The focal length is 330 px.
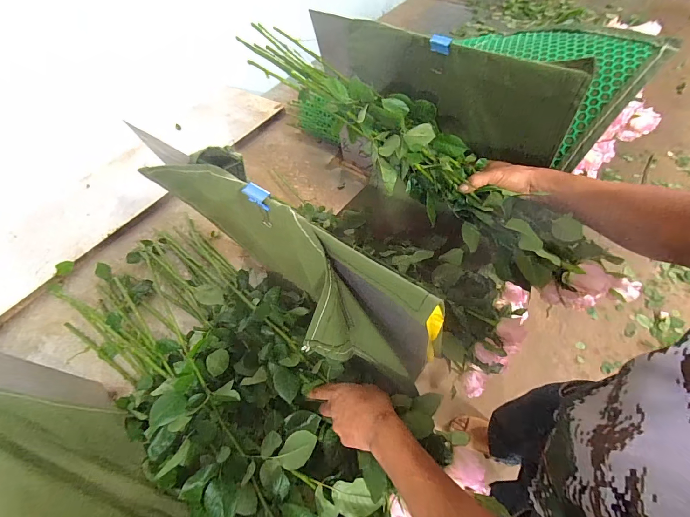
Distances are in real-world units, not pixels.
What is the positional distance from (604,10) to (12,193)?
2172mm

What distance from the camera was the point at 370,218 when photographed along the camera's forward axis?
29.58 inches

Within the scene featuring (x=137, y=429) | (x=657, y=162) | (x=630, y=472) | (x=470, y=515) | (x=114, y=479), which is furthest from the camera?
(x=657, y=162)

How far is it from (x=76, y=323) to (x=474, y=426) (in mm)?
1240

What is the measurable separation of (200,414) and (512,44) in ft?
2.99

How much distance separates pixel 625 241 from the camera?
1.538 ft

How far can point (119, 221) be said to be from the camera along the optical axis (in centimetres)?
88.2

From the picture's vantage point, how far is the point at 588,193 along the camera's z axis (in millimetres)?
480

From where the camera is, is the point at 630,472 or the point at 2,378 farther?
the point at 2,378

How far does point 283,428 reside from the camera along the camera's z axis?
1.762ft

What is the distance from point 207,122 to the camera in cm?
113.4

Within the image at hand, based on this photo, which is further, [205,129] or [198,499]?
[205,129]

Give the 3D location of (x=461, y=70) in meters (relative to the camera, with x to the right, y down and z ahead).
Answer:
(0.191, -0.309, 0.540)

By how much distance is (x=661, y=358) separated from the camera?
299 mm

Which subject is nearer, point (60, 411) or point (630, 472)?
point (630, 472)

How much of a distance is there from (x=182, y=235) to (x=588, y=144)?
0.89m

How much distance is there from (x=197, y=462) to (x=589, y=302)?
0.64 meters

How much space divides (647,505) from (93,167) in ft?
4.45

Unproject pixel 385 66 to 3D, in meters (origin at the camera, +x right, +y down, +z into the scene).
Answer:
(0.076, -0.365, 0.625)

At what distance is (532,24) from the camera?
4.400ft

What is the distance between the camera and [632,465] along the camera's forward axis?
0.26m

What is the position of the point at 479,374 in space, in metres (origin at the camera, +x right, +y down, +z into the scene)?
(0.243, 0.210, 0.595)

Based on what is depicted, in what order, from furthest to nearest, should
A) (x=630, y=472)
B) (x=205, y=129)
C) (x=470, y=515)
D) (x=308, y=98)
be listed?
(x=205, y=129)
(x=308, y=98)
(x=470, y=515)
(x=630, y=472)
